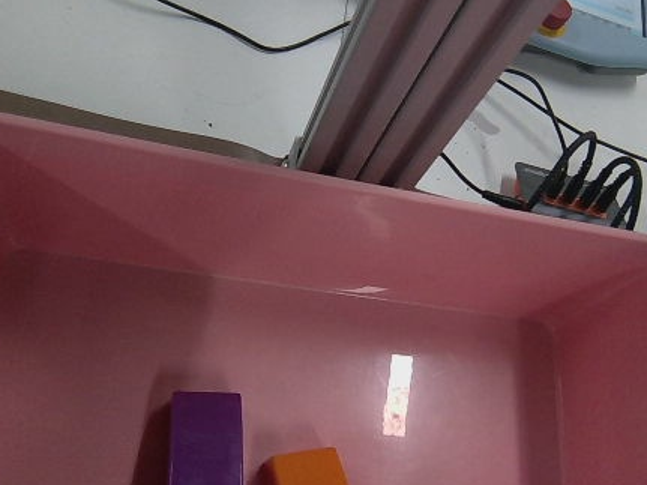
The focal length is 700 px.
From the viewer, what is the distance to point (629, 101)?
24.65 inches

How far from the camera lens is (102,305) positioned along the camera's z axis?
360mm

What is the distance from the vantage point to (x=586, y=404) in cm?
38.8

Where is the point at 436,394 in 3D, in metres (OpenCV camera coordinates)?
(0.063, 0.085, 0.384)

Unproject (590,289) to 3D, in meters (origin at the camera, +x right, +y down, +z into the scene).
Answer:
(0.151, 0.026, 0.386)

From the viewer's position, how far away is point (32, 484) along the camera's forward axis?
1.051ft

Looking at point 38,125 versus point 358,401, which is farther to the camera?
point 358,401

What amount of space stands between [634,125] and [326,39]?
0.930ft

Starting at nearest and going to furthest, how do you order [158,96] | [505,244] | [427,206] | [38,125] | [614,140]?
1. [38,125]
2. [427,206]
3. [505,244]
4. [158,96]
5. [614,140]

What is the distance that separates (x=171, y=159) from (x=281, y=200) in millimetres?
53

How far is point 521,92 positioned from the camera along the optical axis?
0.605 metres

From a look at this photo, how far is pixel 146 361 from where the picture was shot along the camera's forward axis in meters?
0.354

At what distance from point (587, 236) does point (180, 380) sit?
8.60 inches

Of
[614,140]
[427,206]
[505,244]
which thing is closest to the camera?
[427,206]

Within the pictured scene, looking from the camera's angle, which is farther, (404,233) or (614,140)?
(614,140)

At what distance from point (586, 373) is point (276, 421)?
7.09 inches

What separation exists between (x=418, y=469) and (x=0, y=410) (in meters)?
0.209

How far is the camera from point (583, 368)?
1.300 ft

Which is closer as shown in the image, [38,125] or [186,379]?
[38,125]

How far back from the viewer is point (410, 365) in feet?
1.270

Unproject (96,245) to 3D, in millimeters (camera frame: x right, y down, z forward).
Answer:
(-114, 2, 359)

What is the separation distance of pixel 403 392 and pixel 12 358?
19.8 cm

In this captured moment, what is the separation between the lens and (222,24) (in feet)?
1.868
